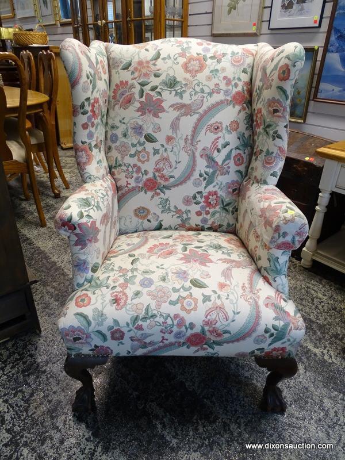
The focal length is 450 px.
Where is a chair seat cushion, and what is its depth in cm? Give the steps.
Pixel: (179, 301)
Edge pixels: (69, 298), (295, 306)
Apparent size = √((295 − 69)² + (306 − 298)²) = 226 px
True size ≈ 66.9 cm
Depth = focal length × true size / apparent size = 450 × 66.9 / 226 = 133.2 cm
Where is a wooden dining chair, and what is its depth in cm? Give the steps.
Pixel: (52, 95)
Edge pixels: (46, 51), (66, 188)
Apparent size = √((66 − 46)² + (188 − 51)²) = 138 px
True size ≈ 86.9 cm
Depth = focal length × true size / apparent size = 450 × 86.9 / 138 = 283.4 cm
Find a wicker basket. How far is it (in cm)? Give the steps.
Pixel: (30, 37)
Edge pixels: (13, 37), (47, 36)
Apparent size = √((47 − 13)² + (37 − 36)²) = 34 px
True size ≈ 29.0 cm
Depth = focal length × true size / apparent size = 450 × 29.0 / 34 = 383.8 cm
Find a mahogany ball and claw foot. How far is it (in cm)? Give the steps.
Pixel: (85, 379)
Edge pixels: (83, 356), (84, 413)
Apparent size = √((84 − 83)² + (413 − 356)²) = 57 px
True size ≈ 18.1 cm
Depth = focal length × true size / apparent size = 450 × 18.1 / 57 = 142.9 cm
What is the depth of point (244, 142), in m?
1.656
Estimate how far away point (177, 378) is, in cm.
161.7
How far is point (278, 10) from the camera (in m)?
2.406
